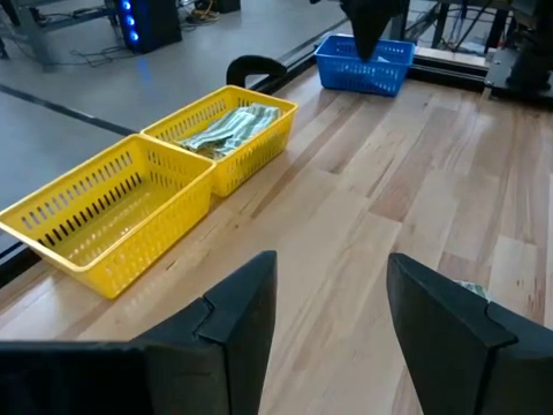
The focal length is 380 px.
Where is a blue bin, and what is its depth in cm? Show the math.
Position in the image: (375, 76)
Edges: (316, 61), (407, 70)
Apparent size = √((407 - 316)² + (70 - 61)²) = 91 px
True size ≈ 14.3 cm
Distance from the camera = focal length · true size / apparent size = 380 · 14.3 / 91 = 59.7 cm
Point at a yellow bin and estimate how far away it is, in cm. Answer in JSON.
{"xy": [104, 219], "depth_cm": 37.2}
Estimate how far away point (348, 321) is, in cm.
29.3
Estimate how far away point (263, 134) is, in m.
0.41
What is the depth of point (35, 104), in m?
2.47
